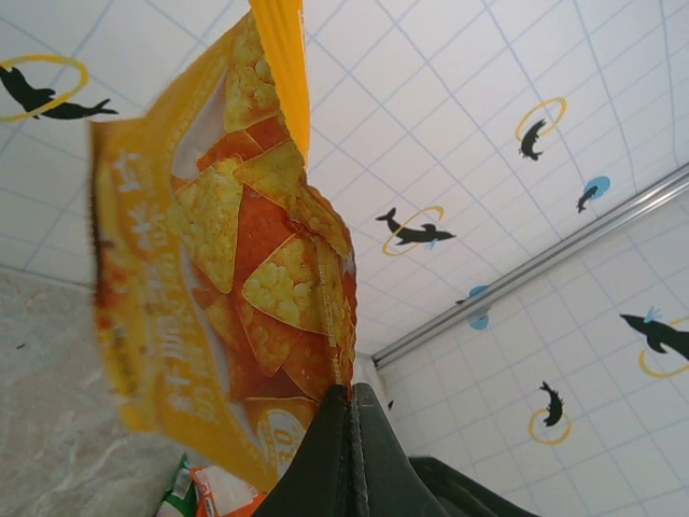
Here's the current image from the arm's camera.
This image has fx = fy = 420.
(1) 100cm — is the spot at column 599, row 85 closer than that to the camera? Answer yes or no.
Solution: yes
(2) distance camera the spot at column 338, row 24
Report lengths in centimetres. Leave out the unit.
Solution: 41.0
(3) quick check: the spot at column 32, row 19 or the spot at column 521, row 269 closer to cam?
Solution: spot at column 32, row 19
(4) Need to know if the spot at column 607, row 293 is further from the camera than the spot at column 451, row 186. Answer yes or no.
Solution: yes
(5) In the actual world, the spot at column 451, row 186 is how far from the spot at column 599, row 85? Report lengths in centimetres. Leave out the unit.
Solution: 23.5
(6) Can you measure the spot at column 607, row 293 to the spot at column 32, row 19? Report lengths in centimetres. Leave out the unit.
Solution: 95.0
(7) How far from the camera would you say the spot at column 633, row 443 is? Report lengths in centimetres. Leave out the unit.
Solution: 73.0
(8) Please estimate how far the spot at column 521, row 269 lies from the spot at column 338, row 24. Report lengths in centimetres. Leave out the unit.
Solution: 68.9
